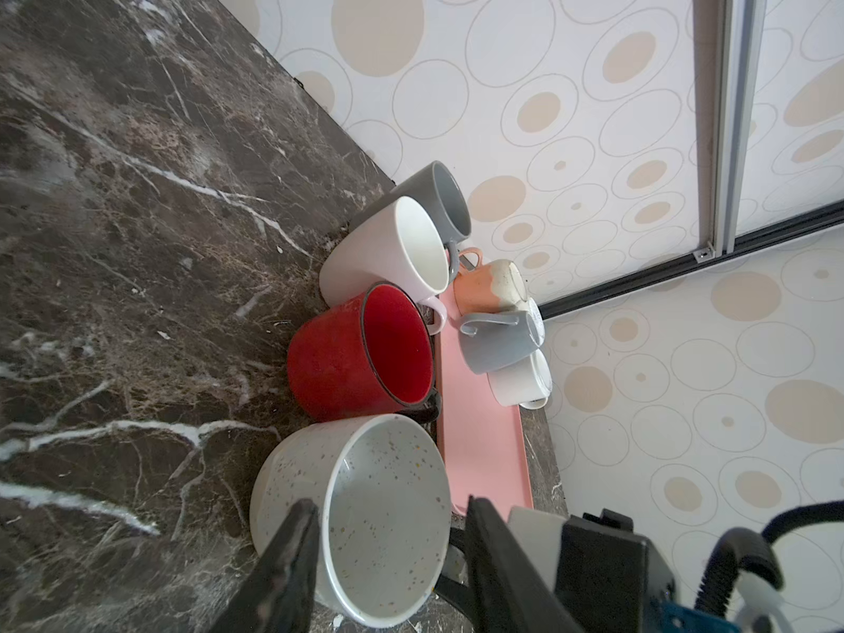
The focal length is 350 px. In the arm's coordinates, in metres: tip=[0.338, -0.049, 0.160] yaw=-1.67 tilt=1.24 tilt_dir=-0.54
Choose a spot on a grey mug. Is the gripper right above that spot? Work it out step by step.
Grey mug: at (500, 339)
Spot straight below the gripper: (145, 541)
Error right in the picture ≈ 0.369 m
Error up in the picture ≈ 0.242 m
Picture right, in the arm's axes = (cos(yaw), sin(yaw)) = (cos(-1.67), sin(-1.67)) = (-0.099, -0.995)
Picture up, in the arm's axes = (-sin(yaw), cos(yaw)) = (0.995, -0.099)
Move = error right * picture right + error up * picture up = 0.369 * (-0.099, -0.995) + 0.242 * (0.995, -0.099) = (0.204, -0.391) m
Target = tip + move = (0.338, -0.049) + (0.204, -0.391) = (0.542, -0.440) m
Length of the move = sqrt(0.204^2 + (-0.391)^2) = 0.441 m
Lined up (within 0.02 m)? 0.441 >= 0.02, so no
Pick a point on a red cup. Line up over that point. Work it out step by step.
Red cup: at (360, 352)
Spot straight below the gripper: (145, 541)
Error right in the picture ≈ 0.062 m
Error up in the picture ≈ 0.096 m
Picture right, in the arm's axes = (cos(yaw), sin(yaw)) = (cos(-1.67), sin(-1.67)) = (-0.099, -0.995)
Picture up, in the arm's axes = (-sin(yaw), cos(yaw)) = (0.995, -0.099)
Move = error right * picture right + error up * picture up = 0.062 * (-0.099, -0.995) + 0.096 * (0.995, -0.099) = (0.089, -0.071) m
Target = tip + move = (0.338, -0.049) + (0.089, -0.071) = (0.427, -0.120) m
Length of the move = sqrt(0.089^2 + (-0.071)^2) = 0.114 m
Already lined up (within 0.02 m)? 0.114 >= 0.02, so no
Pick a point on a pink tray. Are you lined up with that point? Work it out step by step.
Pink tray: at (479, 425)
Spot straight below the gripper: (145, 541)
Error right in the picture ≈ 0.398 m
Error up in the picture ≈ 0.144 m
Picture right, in the arm's axes = (cos(yaw), sin(yaw)) = (cos(-1.67), sin(-1.67)) = (-0.099, -0.995)
Picture up, in the arm's axes = (-sin(yaw), cos(yaw)) = (0.995, -0.099)
Move = error right * picture right + error up * picture up = 0.398 * (-0.099, -0.995) + 0.144 * (0.995, -0.099) = (0.104, -0.410) m
Target = tip + move = (0.338, -0.049) + (0.104, -0.410) = (0.442, -0.459) m
Length of the move = sqrt(0.104^2 + (-0.410)^2) = 0.423 m
Lined up (within 0.02 m)? 0.423 >= 0.02, so no
